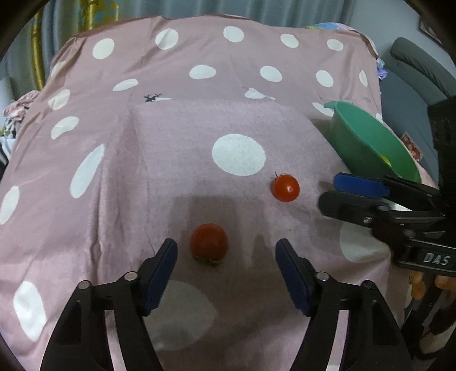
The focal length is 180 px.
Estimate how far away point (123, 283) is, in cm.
6.4
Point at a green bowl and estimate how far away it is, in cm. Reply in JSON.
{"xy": [356, 135], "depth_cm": 16.0}
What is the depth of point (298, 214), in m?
0.172
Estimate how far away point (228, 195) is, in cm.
17.8
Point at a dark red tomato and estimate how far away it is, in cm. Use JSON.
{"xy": [285, 187], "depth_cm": 16.9}
